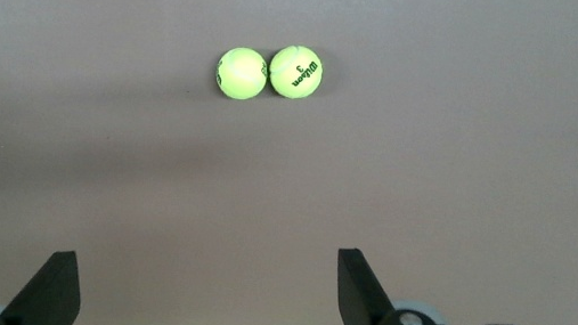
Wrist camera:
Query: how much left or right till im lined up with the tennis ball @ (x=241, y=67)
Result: 1.9 cm right, more or less.
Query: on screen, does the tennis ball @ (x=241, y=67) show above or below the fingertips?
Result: In the picture, the tennis ball @ (x=241, y=67) is above the fingertips.
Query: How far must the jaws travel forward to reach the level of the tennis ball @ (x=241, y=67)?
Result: About 40.2 cm along the axis.
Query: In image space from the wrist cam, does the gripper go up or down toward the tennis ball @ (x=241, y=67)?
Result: Up, as the camera sees it.
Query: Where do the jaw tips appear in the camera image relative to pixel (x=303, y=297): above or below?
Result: In the camera image, the jaw tips are above pixel (x=303, y=297).
